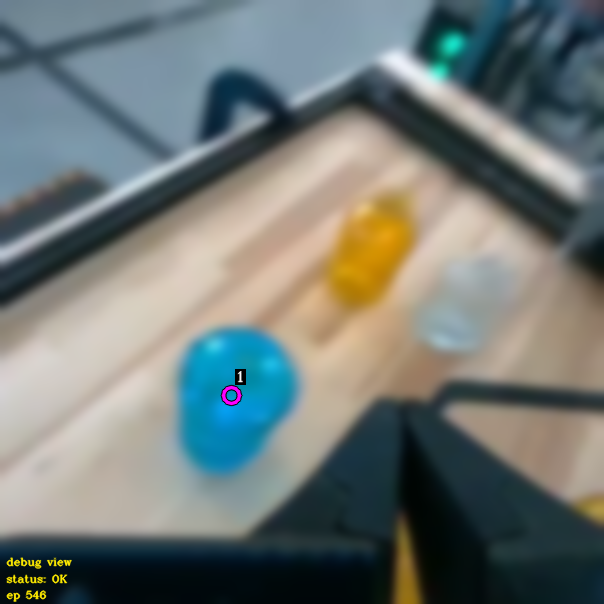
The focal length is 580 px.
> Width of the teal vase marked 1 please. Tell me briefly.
The teal vase marked 1 has a width of 6.7 cm.
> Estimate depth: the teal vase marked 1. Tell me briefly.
The teal vase marked 1 appears at a camera distance of 32.1 cm.
